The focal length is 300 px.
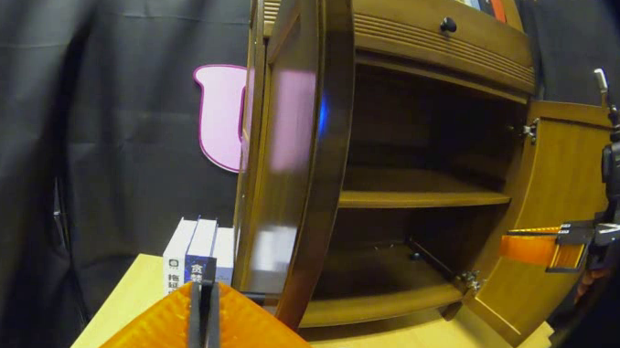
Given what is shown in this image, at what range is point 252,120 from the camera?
0.36 metres

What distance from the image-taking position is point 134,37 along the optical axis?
529mm

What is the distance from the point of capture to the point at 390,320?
1.981ft

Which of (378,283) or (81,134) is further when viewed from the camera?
(378,283)

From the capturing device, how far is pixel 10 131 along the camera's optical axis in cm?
25.8

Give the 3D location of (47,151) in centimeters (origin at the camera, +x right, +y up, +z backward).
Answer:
(-45.0, 3.7, -35.5)

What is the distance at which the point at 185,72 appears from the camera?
0.62 metres

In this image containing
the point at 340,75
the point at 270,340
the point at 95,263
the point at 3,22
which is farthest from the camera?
the point at 95,263

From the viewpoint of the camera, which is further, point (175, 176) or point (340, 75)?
point (175, 176)

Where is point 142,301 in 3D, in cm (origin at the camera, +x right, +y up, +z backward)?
(-34.4, -34.3, -52.2)

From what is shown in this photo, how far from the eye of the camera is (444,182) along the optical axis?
2.029 ft

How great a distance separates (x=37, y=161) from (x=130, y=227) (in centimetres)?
37.8

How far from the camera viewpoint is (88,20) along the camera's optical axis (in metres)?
0.39

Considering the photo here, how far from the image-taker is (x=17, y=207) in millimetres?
292

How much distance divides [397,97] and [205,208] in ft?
1.99

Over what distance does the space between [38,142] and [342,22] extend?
1.654 ft

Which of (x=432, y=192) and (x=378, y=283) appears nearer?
(x=432, y=192)

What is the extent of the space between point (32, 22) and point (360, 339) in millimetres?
939

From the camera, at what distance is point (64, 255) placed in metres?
0.46

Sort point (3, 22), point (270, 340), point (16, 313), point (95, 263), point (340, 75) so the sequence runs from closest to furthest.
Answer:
point (270, 340), point (340, 75), point (3, 22), point (16, 313), point (95, 263)

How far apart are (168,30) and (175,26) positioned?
0.02m

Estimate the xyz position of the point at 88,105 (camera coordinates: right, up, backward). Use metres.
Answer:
(-0.454, 0.163, -0.465)

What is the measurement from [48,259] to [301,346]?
2.129 feet
